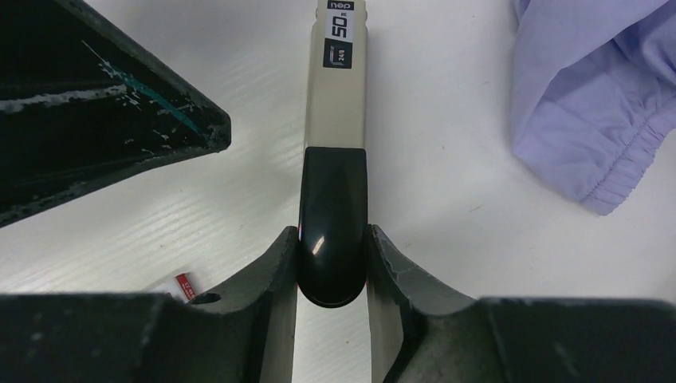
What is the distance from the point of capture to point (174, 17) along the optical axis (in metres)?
0.197

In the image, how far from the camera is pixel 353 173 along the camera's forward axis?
136 millimetres

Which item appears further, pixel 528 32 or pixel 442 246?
pixel 442 246

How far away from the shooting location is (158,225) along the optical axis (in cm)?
19.1

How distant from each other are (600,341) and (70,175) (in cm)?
10.7

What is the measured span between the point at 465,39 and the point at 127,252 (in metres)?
0.225

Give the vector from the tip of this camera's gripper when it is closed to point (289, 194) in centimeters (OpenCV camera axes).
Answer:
(-2.4, -1.6, 4.2)

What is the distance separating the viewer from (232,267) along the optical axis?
0.190 metres

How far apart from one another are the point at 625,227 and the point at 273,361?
0.701 ft

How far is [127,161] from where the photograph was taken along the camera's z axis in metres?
0.094

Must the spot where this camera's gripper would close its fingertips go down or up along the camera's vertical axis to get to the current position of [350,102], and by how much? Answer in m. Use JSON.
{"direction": "up", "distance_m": 0.055}

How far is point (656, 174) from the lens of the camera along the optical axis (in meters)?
0.193

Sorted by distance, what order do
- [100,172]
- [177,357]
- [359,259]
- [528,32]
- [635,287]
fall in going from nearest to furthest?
[177,357], [100,172], [359,259], [528,32], [635,287]

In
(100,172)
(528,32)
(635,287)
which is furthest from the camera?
(635,287)

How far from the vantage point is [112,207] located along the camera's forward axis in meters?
0.191

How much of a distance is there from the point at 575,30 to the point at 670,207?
0.127 meters

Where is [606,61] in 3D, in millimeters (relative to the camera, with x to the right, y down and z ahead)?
(147, -72, 186)

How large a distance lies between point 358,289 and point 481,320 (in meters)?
0.095

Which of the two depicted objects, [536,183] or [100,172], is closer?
[100,172]

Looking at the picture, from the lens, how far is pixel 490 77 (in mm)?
196

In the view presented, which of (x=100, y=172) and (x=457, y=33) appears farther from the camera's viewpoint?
(x=457, y=33)

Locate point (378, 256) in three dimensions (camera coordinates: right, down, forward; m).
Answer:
(0.013, 0.019, 0.104)

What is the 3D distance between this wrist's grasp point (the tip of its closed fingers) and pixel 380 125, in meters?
0.075

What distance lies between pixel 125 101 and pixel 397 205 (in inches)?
5.49

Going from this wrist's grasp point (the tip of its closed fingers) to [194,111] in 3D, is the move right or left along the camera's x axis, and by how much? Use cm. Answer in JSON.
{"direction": "left", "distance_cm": 4.1}

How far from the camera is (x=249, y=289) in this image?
0.259 ft

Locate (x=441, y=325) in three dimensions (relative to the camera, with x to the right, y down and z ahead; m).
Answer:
(0.014, 0.017, 0.044)
